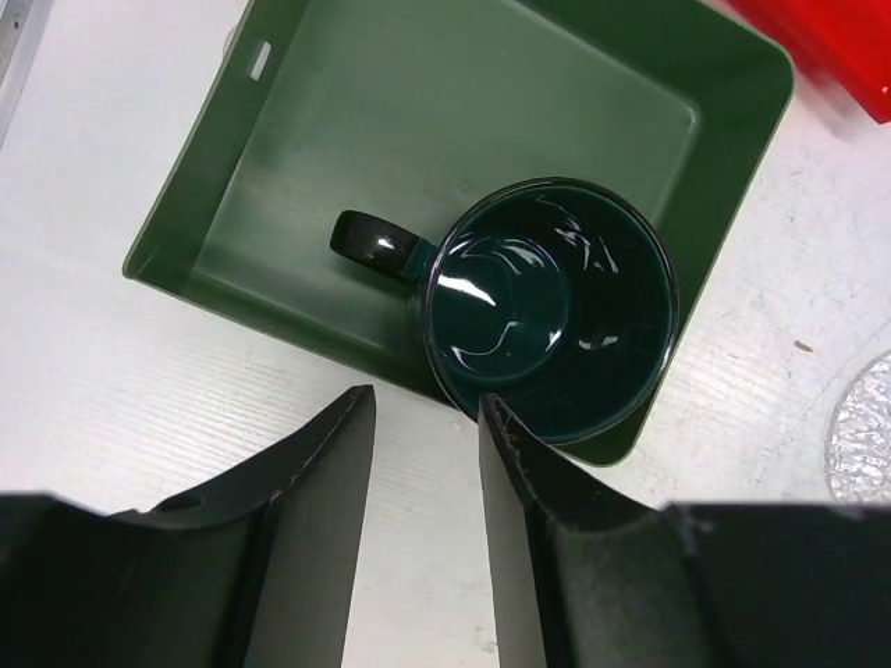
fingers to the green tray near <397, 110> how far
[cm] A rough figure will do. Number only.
16
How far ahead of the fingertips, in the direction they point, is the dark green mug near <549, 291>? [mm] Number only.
99
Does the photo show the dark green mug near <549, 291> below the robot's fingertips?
no
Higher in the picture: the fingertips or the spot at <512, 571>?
the fingertips
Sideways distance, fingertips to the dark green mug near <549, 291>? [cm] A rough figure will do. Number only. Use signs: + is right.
5
